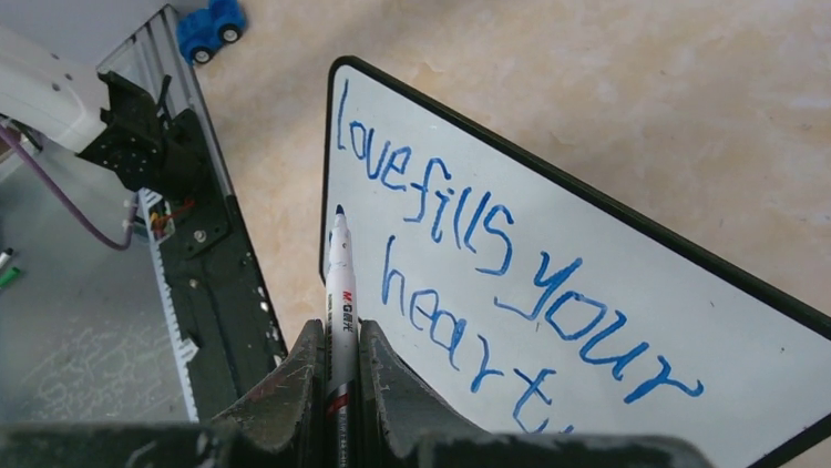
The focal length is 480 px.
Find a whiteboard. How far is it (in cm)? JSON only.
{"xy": [577, 326], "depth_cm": 24.0}
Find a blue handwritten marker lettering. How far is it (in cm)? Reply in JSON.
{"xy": [500, 207], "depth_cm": 24.8}
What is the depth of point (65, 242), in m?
0.656
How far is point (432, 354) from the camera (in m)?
0.349
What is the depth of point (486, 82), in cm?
44.2
